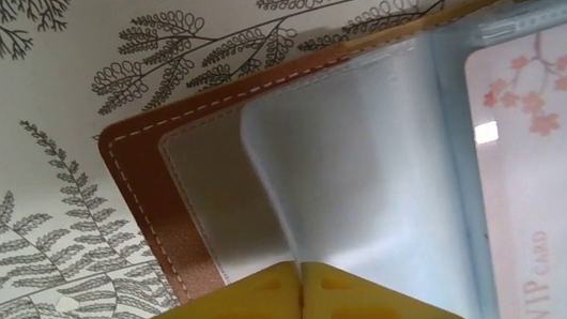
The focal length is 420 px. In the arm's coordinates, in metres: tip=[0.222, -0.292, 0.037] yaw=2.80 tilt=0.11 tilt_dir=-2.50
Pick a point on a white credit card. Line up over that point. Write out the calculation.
White credit card: pixel (550, 92)
Going straight down, the gripper lands at: (296, 235)
Error right in the image ~ 0.056 m
Error up in the image ~ 0.039 m
Image right, in the arm's axes = (cos(yaw), sin(yaw)) = (cos(2.80), sin(2.80)) = (-0.942, 0.335)
Image up, in the arm's axes = (-sin(yaw), cos(yaw)) = (-0.335, -0.942)
Move = error right * image right + error up * image up = 0.056 * (-0.942, 0.335) + 0.039 * (-0.335, -0.942) = (-0.066, -0.018) m
Target = tip + move = (0.222, -0.292) + (-0.066, -0.018) = (0.156, -0.310) m
Length of the move = sqrt((-0.066)**2 + (-0.018)**2) = 0.068 m
Lined up before moving (within 0.02 m)? 0.068 >= 0.02, so no
